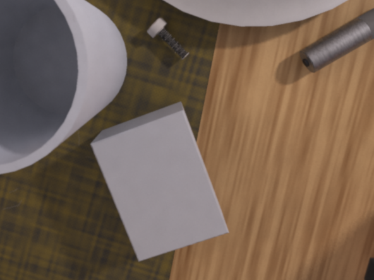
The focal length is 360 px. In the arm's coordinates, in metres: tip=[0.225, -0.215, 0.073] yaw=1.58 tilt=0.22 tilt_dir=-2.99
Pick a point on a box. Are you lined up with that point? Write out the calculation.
Box: pixel (159, 182)
Spot straight below the gripper: (161, 155)
Gap right in the image ~ -0.001 m
Gap up in the image ~ -0.014 m
Image right, in the arm's axes = (cos(yaw), sin(yaw)) = (cos(1.58), sin(1.58)) = (-0.009, 1.000)
Image up, in the arm's axes = (-sin(yaw), cos(yaw)) = (-1.000, -0.009)
Move = gap right * image right + gap up * image up = -0.001 * (-0.009, 1.000) + (-0.014) * (-1.000, -0.009) = (0.014, -0.001) m
Goal = tip + move = (0.225, -0.215) + (0.014, -0.001) = (0.239, -0.216) m
Distance to move = sqrt(0.014**2 + (-0.001)**2) = 0.014 m
Lined up (within 0.02 m)? 0.014 < 0.02, so yes
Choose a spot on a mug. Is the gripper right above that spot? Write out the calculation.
Mug: pixel (5, 63)
Spot straight below the gripper: (161, 155)
Gap right in the image ~ -0.089 m
Gap up in the image ~ 0.046 m
Image right, in the arm's axes = (cos(yaw), sin(yaw)) = (cos(1.58), sin(1.58)) = (-0.009, 1.000)
Image up, in the arm's axes = (-sin(yaw), cos(yaw)) = (-1.000, -0.009)
Move = gap right * image right + gap up * image up = -0.089 * (-0.009, 1.000) + 0.046 * (-1.000, -0.009) = (-0.045, -0.089) m
Goal = tip + move = (0.225, -0.215) + (-0.045, -0.089) = (0.180, -0.304) m
Distance to move = sqrt((-0.045)**2 + (-0.089)**2) = 0.100 m
Lined up (within 0.02 m)? 0.100 >= 0.02, so no
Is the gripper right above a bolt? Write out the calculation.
Bolt: pixel (166, 36)
Spot straight below the gripper: (161, 155)
Gap right in the image ~ 0.002 m
Gap up in the image ~ 0.061 m
Image right, in the arm's axes = (cos(yaw), sin(yaw)) = (cos(1.58), sin(1.58)) = (-0.009, 1.000)
Image up, in the arm's axes = (-sin(yaw), cos(yaw)) = (-1.000, -0.009)
Move = gap right * image right + gap up * image up = 0.002 * (-0.009, 1.000) + 0.061 * (-1.000, -0.009) = (-0.061, 0.001) m
Goal = tip + move = (0.225, -0.215) + (-0.061, 0.001) = (0.164, -0.214) m
Distance to move = sqrt((-0.061)**2 + 0.001**2) = 0.061 m
Lined up (within 0.02 m)? 0.061 >= 0.02, so no
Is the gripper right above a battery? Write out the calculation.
Battery: pixel (339, 42)
Spot straight below the gripper: (161, 155)
Gap right in the image ~ 0.093 m
Gap up in the image ~ 0.057 m
Image right, in the arm's axes = (cos(yaw), sin(yaw)) = (cos(1.58), sin(1.58)) = (-0.009, 1.000)
Image up, in the arm's axes = (-sin(yaw), cos(yaw)) = (-1.000, -0.009)
Move = gap right * image right + gap up * image up = 0.093 * (-0.009, 1.000) + 0.057 * (-1.000, -0.009) = (-0.058, 0.092) m
Goal = tip + move = (0.225, -0.215) + (-0.058, 0.092) = (0.167, -0.123) m
Distance to move = sqrt((-0.058)**2 + 0.092**2) = 0.109 m
Lined up (within 0.02 m)? 0.109 >= 0.02, so no
